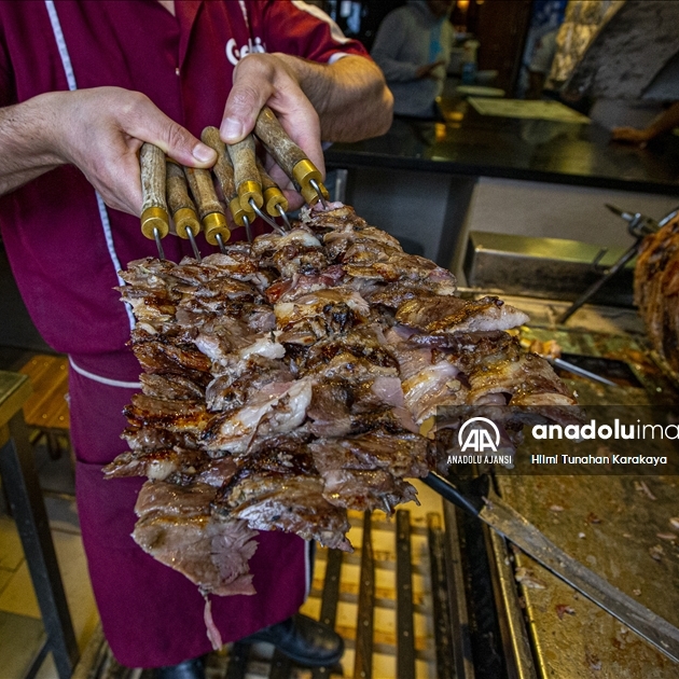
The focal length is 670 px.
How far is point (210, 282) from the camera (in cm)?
86.1
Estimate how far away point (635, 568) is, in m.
0.94
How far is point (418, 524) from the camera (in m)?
1.69
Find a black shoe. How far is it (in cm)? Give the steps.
Position in the image: (303, 640)
Endpoints: (250, 635), (344, 650)
Apparent size = sqrt((344 - 250)^2 + (650 - 635)^2) = 95 px
Physical size: about 20.0 cm
Depth = focal length * physical size / apparent size = 670 * 20.0 / 95 = 141.1 cm
